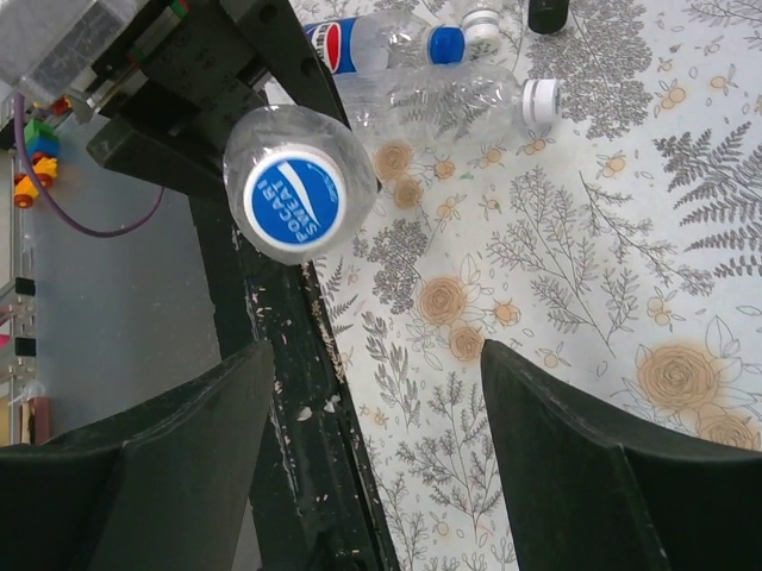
Q: How far is the blue-label bottle located at (369,42) located from the white screw cap located at (542,101)? Tell me briefly.
A: Just about 171 millimeters.
Q: To grasp the white screw cap, what opening width is needed? Tell me briefly.
A: 25 millimeters, roughly.
Q: closer to camera: the blue-label bottle or the white screw cap? Answer in a sentence.
A: The white screw cap sits closer.
